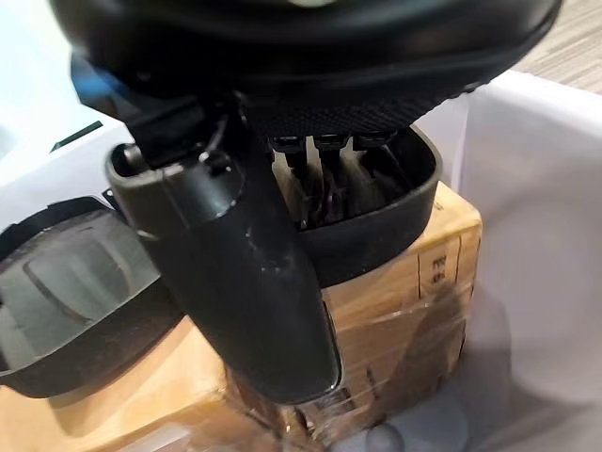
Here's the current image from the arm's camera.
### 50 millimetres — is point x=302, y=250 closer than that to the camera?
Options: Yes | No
No

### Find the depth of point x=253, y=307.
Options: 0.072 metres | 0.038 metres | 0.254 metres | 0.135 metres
0.072 metres

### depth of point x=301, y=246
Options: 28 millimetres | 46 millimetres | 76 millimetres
76 millimetres

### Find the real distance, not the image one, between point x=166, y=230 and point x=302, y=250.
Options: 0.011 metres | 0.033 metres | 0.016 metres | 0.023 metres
0.033 metres

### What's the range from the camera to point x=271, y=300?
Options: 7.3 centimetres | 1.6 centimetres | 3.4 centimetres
7.3 centimetres

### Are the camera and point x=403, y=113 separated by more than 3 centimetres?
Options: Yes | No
Yes

